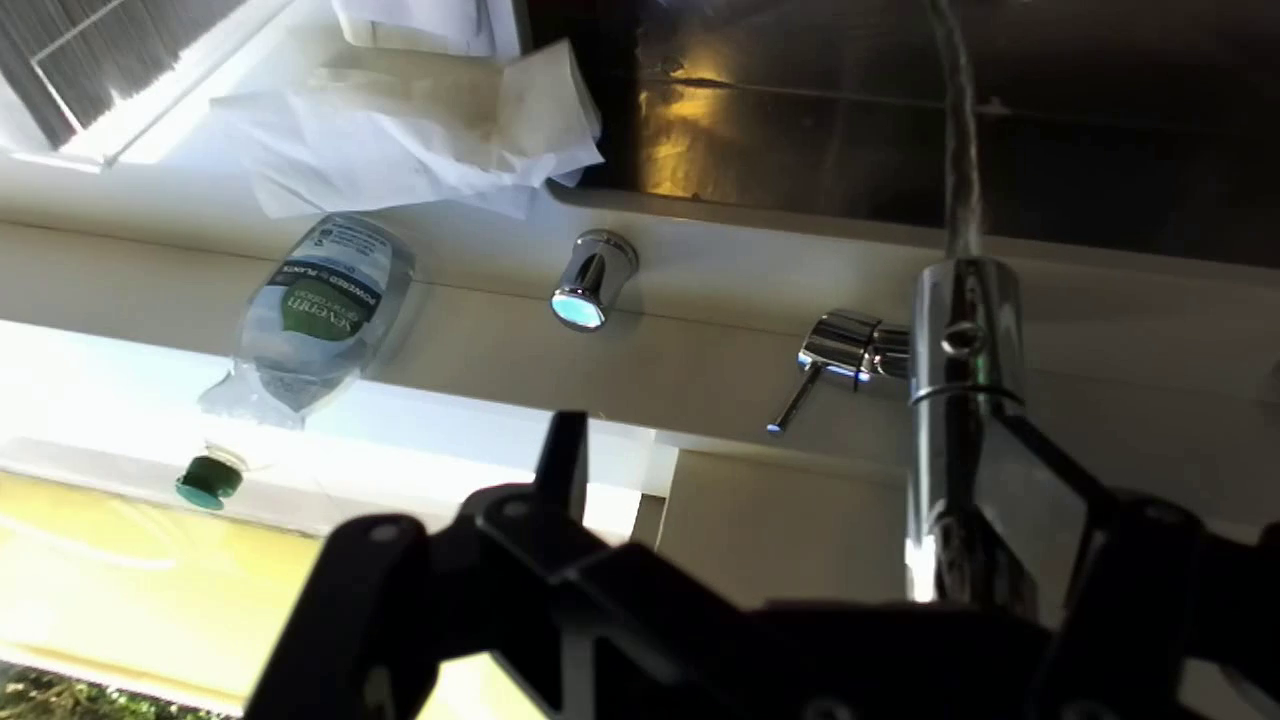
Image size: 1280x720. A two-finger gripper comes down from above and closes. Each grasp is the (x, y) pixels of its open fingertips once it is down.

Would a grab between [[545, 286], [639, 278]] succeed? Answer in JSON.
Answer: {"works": true}

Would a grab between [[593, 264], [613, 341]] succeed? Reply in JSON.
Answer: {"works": false, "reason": "blocked"}

